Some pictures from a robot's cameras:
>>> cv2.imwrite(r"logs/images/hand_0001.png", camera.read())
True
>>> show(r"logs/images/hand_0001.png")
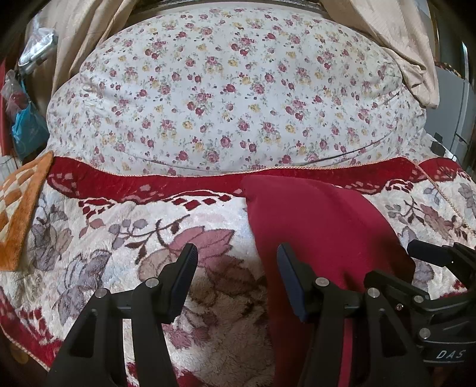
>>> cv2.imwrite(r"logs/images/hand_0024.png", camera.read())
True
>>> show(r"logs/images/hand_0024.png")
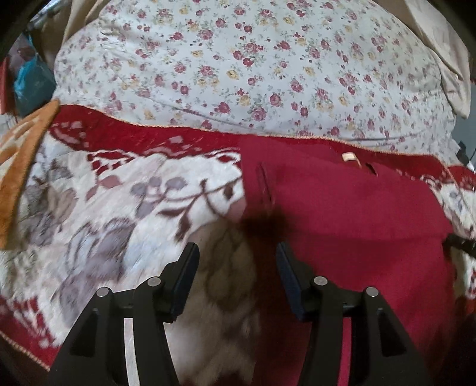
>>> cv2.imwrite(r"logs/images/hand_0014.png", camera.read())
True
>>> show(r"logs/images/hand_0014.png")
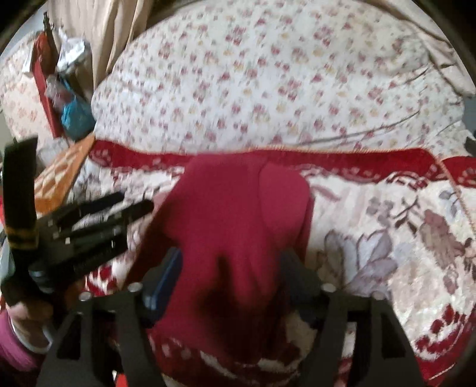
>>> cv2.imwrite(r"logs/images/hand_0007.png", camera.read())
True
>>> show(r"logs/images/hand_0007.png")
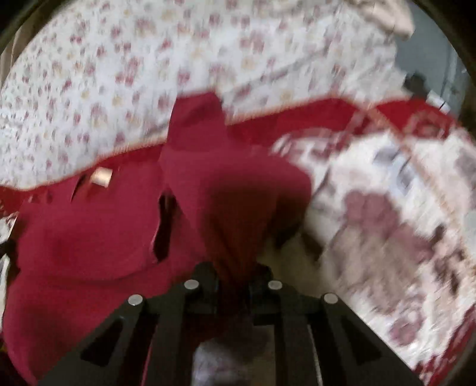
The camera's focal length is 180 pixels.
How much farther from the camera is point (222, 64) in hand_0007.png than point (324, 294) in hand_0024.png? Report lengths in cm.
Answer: 19.5
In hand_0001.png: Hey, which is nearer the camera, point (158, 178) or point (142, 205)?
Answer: point (142, 205)
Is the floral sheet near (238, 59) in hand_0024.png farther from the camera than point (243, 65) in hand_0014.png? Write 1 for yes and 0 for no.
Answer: 0
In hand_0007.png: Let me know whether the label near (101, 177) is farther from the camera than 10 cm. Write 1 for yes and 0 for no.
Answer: 1
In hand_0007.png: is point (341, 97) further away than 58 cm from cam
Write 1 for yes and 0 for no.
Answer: 0
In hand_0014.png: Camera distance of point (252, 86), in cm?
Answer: 41.1
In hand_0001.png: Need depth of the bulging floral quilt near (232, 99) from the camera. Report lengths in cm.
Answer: 41.0
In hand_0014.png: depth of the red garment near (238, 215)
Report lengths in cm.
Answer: 19.8
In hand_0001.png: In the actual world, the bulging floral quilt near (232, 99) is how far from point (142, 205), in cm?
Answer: 32.9
